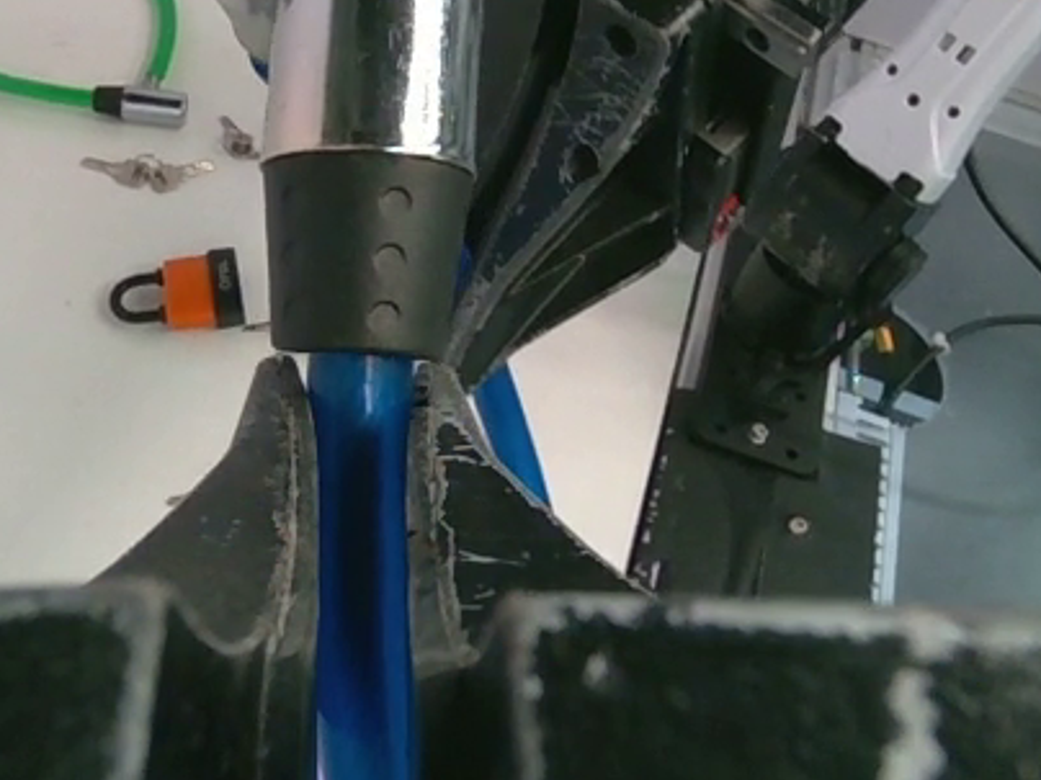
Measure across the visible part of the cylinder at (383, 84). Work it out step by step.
True span ≈ 2.3 cm
Endpoints: (269, 78), (474, 90)
Span in the image = √((474 - 269)² + (90 - 78)²) = 205 px
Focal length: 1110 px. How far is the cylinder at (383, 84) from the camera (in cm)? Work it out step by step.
Depth = focal length × true span / span in the image = 1110 × 2.3 / 205 = 12.5 cm
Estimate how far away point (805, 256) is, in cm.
56.4
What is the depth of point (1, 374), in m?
0.586
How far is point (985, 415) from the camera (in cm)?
64.2
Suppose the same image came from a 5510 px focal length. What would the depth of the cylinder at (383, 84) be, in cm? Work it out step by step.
Depth = focal length × true span / span in the image = 5510 × 2.3 / 205 = 61.8 cm
